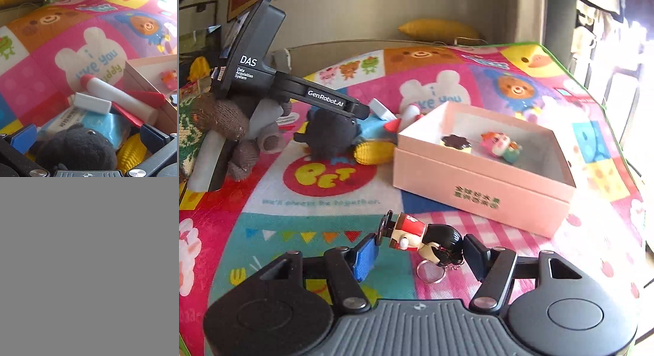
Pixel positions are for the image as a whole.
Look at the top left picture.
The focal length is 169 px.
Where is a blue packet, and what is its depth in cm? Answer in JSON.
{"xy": [100, 124], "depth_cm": 19.9}
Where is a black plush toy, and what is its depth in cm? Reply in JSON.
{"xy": [80, 147], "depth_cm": 12.6}
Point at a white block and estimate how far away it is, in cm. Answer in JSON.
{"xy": [92, 103], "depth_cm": 21.0}
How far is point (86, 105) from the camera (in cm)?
21.1
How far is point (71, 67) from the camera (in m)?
0.339
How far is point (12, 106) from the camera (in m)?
0.291
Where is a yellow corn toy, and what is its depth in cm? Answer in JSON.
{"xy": [132, 152], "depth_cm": 17.4}
